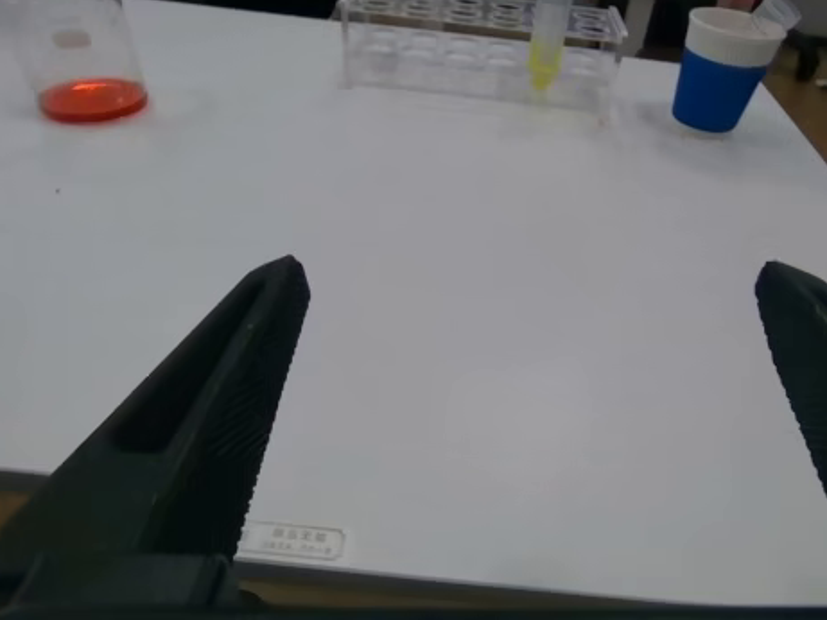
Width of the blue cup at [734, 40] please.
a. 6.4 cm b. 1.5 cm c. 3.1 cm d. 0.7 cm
a
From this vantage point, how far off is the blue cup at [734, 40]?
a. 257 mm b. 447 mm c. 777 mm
b
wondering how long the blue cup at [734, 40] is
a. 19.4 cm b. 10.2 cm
b
